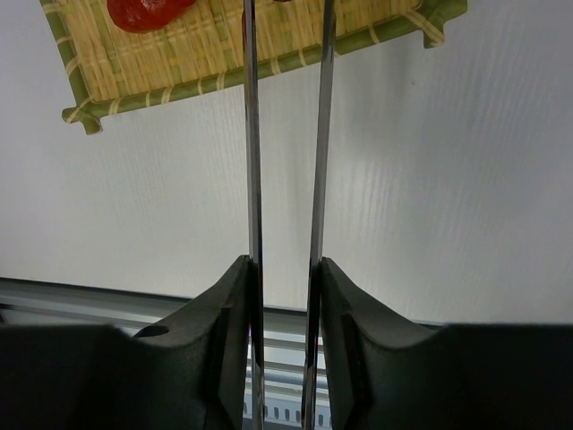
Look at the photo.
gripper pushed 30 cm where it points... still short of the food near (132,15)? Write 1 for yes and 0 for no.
0
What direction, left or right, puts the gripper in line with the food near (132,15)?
left
